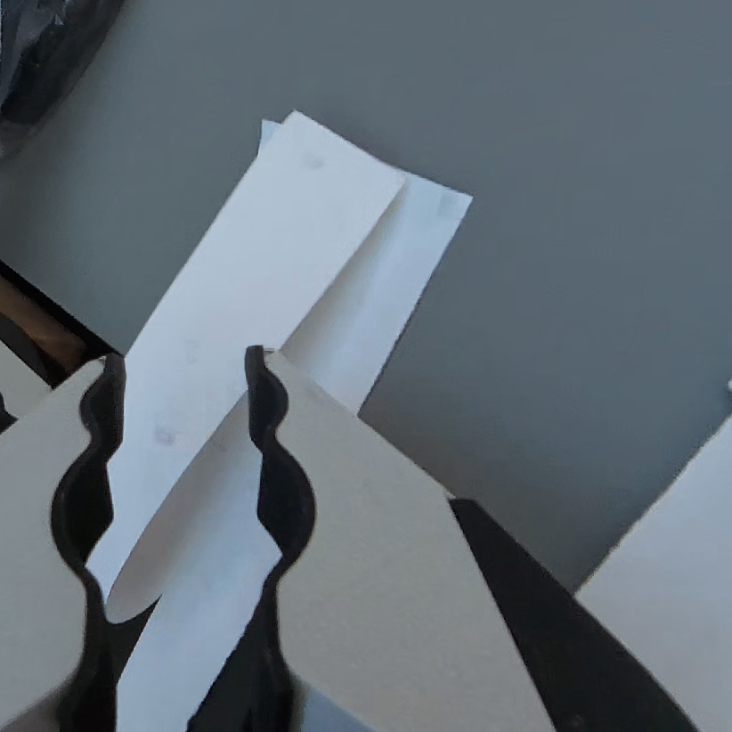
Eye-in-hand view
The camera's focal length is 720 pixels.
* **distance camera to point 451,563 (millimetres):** 89
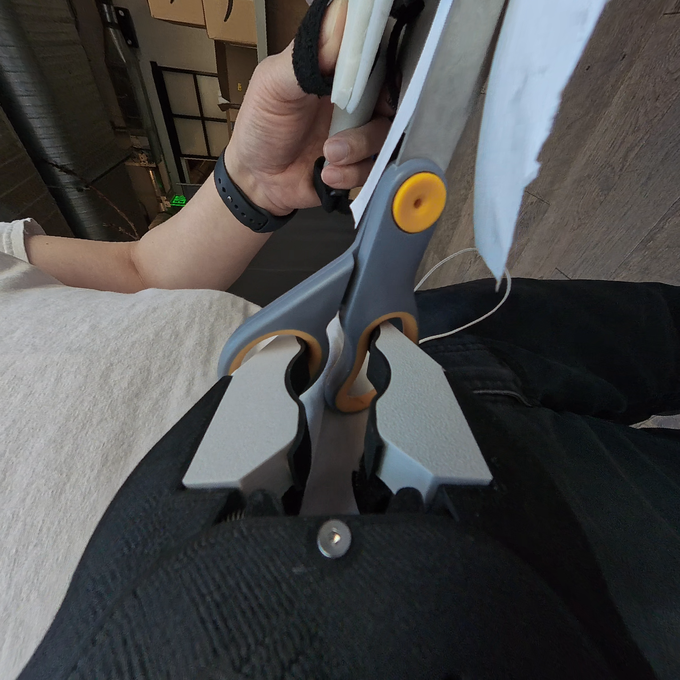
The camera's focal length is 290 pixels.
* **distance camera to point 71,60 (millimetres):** 2221
